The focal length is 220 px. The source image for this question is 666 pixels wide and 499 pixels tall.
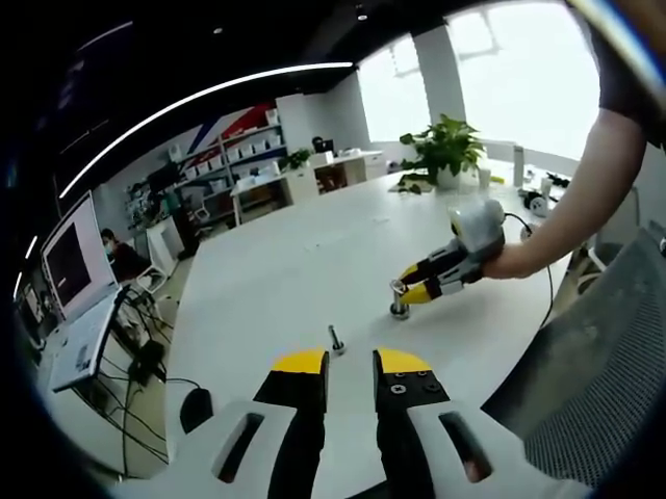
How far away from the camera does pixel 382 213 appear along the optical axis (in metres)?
0.800

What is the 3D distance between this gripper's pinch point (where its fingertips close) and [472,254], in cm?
23.4

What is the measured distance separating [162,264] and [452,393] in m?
3.338

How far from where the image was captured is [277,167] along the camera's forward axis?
293.1 centimetres

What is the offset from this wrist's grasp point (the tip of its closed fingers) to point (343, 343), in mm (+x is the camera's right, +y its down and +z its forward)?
(-2, 90, 201)

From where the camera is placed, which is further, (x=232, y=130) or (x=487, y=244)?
(x=232, y=130)

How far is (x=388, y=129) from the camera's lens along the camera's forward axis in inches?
132.14

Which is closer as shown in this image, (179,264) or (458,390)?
(458,390)

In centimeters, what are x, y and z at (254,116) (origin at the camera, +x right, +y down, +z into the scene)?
(-214.1, -317.6, 406.8)

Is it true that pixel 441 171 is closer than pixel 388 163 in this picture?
Yes

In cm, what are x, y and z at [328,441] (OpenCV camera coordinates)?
(-2.3, 23.2, 19.9)

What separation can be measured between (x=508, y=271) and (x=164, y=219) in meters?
3.974

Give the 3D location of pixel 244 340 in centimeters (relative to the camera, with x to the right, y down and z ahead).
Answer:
(-20.1, 17.0, 37.5)

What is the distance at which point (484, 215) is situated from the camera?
24.7 cm

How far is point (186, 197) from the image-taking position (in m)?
3.761

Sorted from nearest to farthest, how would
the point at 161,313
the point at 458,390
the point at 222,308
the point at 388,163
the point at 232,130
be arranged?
1. the point at 458,390
2. the point at 222,308
3. the point at 161,313
4. the point at 388,163
5. the point at 232,130

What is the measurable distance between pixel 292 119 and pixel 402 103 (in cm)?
267.8

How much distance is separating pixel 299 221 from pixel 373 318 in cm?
63.1

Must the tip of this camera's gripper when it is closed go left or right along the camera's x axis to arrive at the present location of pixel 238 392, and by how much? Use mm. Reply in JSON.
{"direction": "left", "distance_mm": 171}

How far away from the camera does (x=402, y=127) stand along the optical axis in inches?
121.02

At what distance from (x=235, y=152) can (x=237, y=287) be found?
4581mm

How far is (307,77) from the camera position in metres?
3.873

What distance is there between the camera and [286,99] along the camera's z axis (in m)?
4.072

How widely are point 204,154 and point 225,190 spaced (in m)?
1.056

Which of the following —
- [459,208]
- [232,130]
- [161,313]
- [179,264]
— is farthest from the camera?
[232,130]

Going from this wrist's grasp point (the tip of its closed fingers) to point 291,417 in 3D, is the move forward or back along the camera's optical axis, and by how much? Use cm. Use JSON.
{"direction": "back", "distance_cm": 6.9}

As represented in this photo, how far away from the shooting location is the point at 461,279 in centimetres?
28.0
